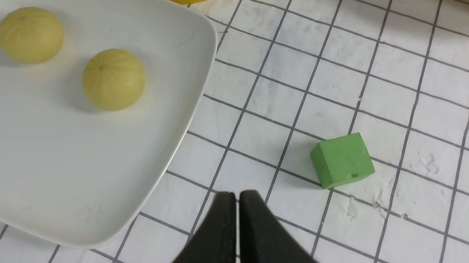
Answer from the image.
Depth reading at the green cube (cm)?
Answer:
The green cube sits about 29.0 cm away.
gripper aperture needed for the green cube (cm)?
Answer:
The green cube: about 4.4 cm.
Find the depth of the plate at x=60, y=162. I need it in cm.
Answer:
Around 32.2 cm.
